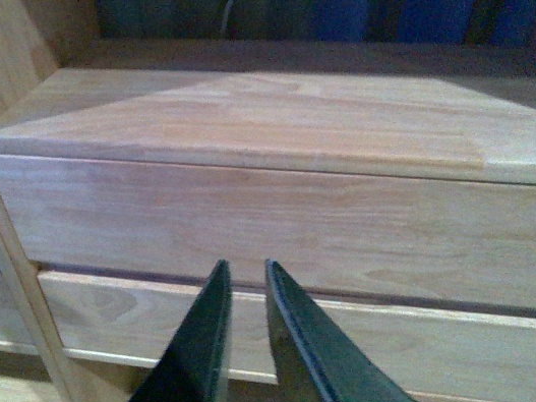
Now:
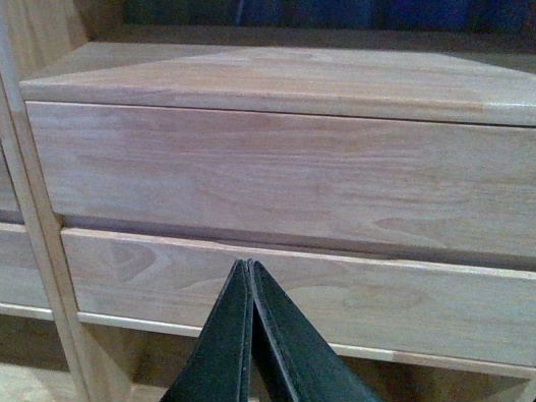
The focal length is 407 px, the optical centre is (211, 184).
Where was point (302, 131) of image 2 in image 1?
[285, 187]
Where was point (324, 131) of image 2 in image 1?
[309, 187]
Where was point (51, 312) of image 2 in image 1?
[35, 348]
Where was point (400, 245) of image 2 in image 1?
[392, 293]
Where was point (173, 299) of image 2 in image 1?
[158, 340]
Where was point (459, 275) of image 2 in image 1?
[455, 322]
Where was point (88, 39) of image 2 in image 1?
[58, 65]
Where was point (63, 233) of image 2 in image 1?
[40, 278]
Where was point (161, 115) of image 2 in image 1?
[131, 170]
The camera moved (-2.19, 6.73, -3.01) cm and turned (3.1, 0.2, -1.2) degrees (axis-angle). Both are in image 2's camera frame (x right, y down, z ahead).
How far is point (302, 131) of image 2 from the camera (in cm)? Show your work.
Match in image 1: (285, 187)
Lens distortion: small
Corrected for the turn = (285, 187) rotated by (-3.1, -0.2, 1.2) degrees = (283, 211)
Disparity in y = 211 - 131 = 80 px
Pixels from centre = 211 - 184 = 27 px
Depth = (focal length * move down - pixels from centre * move ahead) / disparity = (407 * 6.73 - 27 * (-3.01)) / 80 = (2739.11 - (-81.27)) / 80 = 2820.38 / 80 = 35.3 cm
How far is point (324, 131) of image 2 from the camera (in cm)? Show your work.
Match in image 1: (309, 187)
Lens distortion: small
Corrected for the turn = (309, 187) rotated by (-3.1, -0.2, 1.2) degrees = (307, 211)
Disparity in y = 211 - 131 = 80 px
Pixels from centre = 211 - 184 = 27 px
Depth = (focal length * move down - pixels from centre * move ahead) / disparity = (407 * 6.73 - 27 * (-3.01)) / 80 = (2739.11 - (-81.27)) / 80 = 2820.38 / 80 = 35.3 cm
